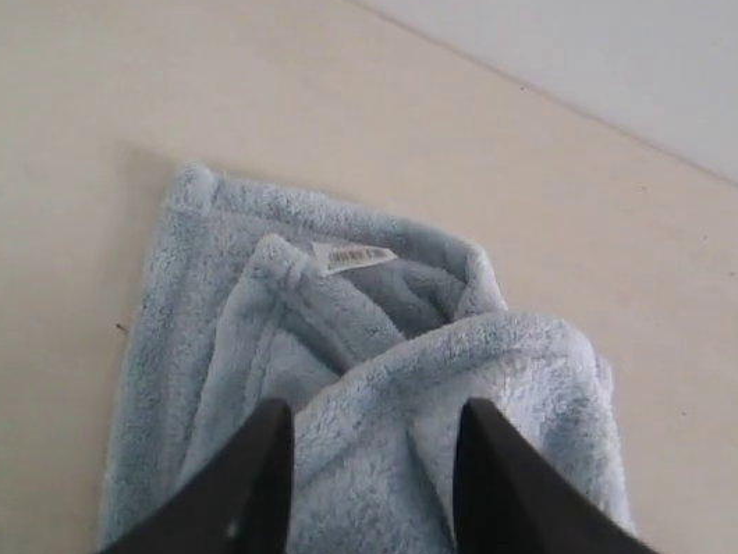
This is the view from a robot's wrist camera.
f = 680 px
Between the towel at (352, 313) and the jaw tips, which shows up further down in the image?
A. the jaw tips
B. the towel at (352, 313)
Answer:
A.
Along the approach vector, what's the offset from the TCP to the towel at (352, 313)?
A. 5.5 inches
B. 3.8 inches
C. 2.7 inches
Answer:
A.
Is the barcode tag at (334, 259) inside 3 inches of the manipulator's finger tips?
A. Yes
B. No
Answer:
B.
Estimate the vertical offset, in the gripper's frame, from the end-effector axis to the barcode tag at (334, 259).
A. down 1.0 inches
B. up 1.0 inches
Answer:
A.
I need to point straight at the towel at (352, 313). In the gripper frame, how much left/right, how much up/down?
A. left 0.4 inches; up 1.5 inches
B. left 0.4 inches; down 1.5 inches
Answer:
B.
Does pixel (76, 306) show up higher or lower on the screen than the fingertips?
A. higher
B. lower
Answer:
A.
